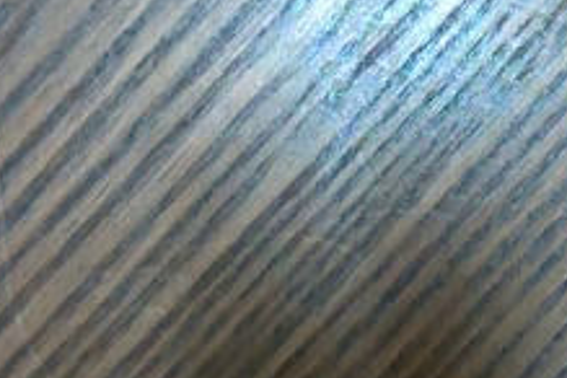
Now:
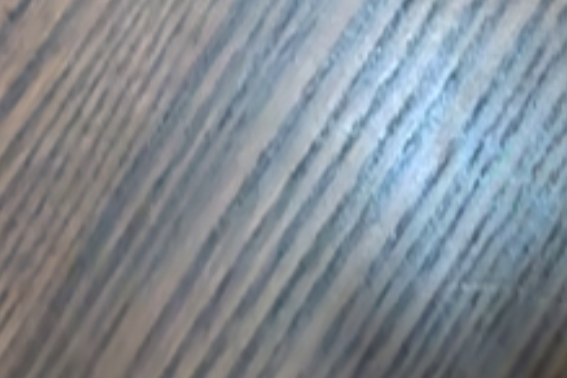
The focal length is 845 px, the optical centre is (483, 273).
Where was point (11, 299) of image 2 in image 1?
out of view
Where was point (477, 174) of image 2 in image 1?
out of view
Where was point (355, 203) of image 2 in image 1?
out of view
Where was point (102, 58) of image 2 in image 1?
out of view
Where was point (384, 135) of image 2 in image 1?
out of view
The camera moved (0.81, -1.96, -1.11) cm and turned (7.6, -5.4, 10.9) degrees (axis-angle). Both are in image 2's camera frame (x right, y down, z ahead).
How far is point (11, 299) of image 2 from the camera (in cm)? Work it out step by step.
Same point in image 1: out of view, so can't triangulate
Depth by eye ≈ 11.1 cm
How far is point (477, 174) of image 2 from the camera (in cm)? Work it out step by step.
Same point in image 1: out of view, so can't triangulate
Depth by eye ≈ 10.8 cm
